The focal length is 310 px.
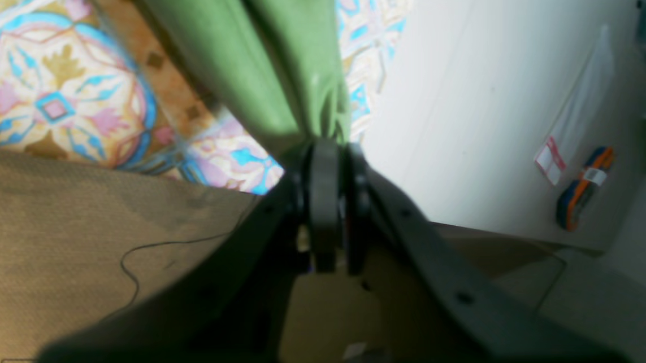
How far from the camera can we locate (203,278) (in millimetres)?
62

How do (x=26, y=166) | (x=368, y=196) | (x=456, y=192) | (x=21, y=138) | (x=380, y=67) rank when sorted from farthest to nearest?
(x=26, y=166) → (x=456, y=192) → (x=380, y=67) → (x=21, y=138) → (x=368, y=196)

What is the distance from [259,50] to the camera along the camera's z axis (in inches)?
4.99

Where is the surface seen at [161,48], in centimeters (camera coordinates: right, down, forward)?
(-9.0, -7.4, 17.5)

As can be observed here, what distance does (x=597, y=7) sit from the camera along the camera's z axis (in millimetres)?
473

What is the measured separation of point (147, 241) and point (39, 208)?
272 millimetres

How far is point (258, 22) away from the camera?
5.00 inches

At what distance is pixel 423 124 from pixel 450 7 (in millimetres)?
113

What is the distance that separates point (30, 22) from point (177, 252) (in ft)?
3.296

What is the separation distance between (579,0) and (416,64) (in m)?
0.349

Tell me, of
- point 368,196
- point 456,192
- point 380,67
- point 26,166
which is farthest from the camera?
point 26,166

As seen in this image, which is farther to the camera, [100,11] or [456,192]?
[456,192]

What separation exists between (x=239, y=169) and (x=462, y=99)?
26.6cm

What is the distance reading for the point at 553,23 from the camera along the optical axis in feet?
1.342

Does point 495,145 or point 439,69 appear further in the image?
point 495,145

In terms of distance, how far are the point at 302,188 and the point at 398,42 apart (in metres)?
0.225

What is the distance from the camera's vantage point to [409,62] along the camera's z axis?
0.285 metres

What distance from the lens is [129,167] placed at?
0.615ft

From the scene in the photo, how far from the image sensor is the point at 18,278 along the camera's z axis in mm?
826

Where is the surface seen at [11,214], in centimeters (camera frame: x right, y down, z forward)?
(-76.0, 8.1, 77.1)

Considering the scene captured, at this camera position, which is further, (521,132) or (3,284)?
(3,284)

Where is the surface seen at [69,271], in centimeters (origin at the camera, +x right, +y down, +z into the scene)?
(-70.6, 25.2, 88.1)

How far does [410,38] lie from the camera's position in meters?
0.275
